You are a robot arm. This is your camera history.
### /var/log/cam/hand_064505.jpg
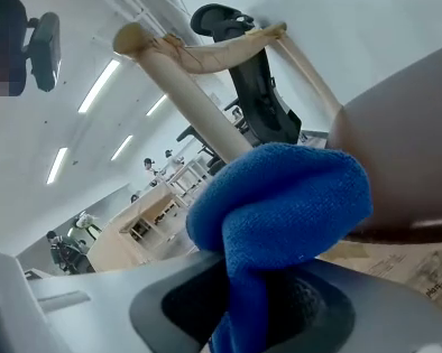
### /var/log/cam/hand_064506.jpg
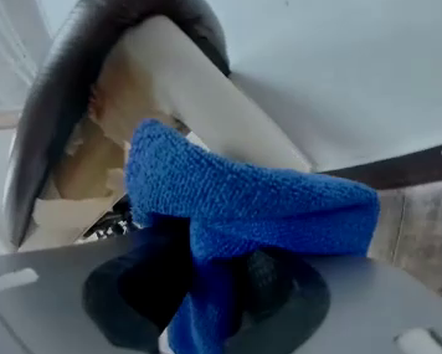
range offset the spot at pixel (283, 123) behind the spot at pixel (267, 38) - 13.7 cm
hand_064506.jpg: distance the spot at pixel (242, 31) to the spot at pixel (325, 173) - 36.2 cm
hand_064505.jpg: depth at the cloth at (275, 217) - 7.6 cm
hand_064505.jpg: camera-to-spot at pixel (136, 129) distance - 516.5 cm
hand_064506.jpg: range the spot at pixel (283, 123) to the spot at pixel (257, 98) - 8.0 cm
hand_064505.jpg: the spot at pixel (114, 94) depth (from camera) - 375.1 cm
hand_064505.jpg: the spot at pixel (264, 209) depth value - 7.9 cm
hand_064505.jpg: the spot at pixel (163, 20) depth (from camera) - 270.4 cm
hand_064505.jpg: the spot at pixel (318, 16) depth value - 38.9 cm
